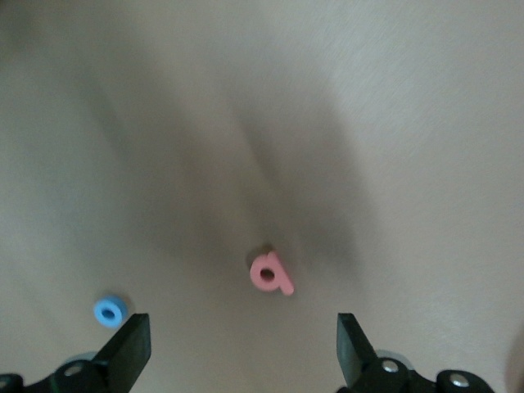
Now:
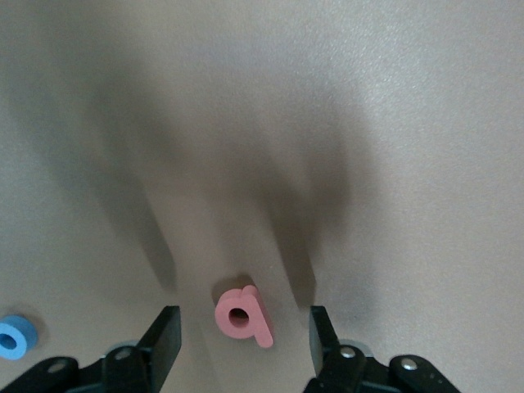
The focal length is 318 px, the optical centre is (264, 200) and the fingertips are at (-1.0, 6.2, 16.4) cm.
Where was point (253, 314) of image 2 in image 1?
[277, 272]
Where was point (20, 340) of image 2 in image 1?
[117, 311]
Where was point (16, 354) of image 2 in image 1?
[116, 323]
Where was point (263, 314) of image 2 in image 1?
[284, 271]
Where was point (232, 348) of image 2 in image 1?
[265, 299]
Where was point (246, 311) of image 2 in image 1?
[272, 270]
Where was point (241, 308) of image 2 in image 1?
[268, 268]
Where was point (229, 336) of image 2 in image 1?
[261, 289]
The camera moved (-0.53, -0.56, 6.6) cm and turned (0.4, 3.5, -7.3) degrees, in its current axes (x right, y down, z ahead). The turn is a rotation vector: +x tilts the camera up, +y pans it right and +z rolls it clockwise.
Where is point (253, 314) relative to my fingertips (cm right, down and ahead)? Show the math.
In image 1: (277, 272)
Lens distortion: small
With the camera's turn undone = (277, 272) rotated by (-0.4, -3.5, 7.3) degrees = (248, 274)
Disparity in y = 274 - 314 = -40 px
Pixels from centre = 274 - 200 = 74 px
Depth = (focal length * move down - pixels from centre * move ahead) / disparity = (318 * (-0.56) - 74 * 6.6) / (-40) = (-178.08 - 488.4) / (-40) = -666.48 / (-40) = 16.7 cm
Right of the camera = (x - centre x) * depth / focal length = (253 - 264) * 16.7 / 318 = -0.6 cm
Down from the camera = (y - centre y) * depth / focal length = (314 - 200) * 16.7 / 318 = 6.0 cm
Offset = (right, down, depth) - fingertips = (-0.6, 6.0, 16.7) - (-1.0, 6.2, 16.4) = (0.4, -0.2, 0.3) cm
Would closing now pinch that exact spot? yes
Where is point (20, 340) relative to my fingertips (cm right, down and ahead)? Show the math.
In image 1: (117, 311)
Lens distortion: small
With the camera's turn undone = (117, 311) rotated by (-0.4, -3.5, 7.3) degrees = (79, 296)
Disparity in x = 79 - 20 = 59 px
Pixels from centre = 79 - 264 = -185 px
Depth = (focal length * move right - pixels from centre * move ahead) / disparity = (318 * (-0.53) - (-185) * 6.6) / 59 = (-168.54 - (-1221)) / 59 = 1052.46 / 59 = 17.8 cm
Right of the camera: about -13.8 cm
Down from the camera: about 7.9 cm
Offset = (right, down, depth) - fingertips = (-13.8, 7.9, 17.8) - (-1.0, 6.2, 16.4) = (-12.8, 1.7, 1.4) cm
Would closing now pinch that exact spot? no
